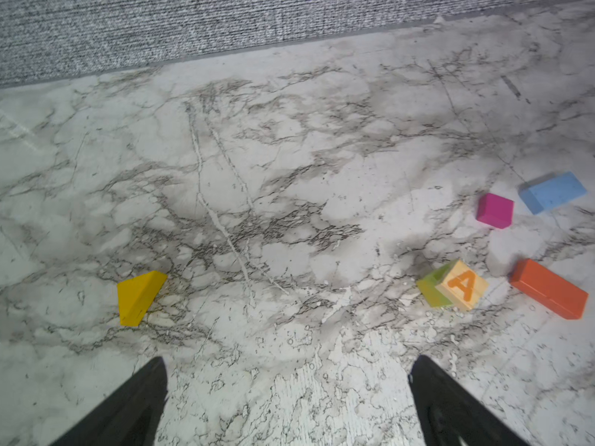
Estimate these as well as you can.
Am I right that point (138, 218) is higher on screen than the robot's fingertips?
yes
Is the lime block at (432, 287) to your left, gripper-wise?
no
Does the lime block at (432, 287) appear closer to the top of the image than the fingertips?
yes
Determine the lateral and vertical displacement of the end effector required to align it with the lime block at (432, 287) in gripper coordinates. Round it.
right: 15 cm, then down: 7 cm
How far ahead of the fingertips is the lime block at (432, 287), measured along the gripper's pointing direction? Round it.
13 cm
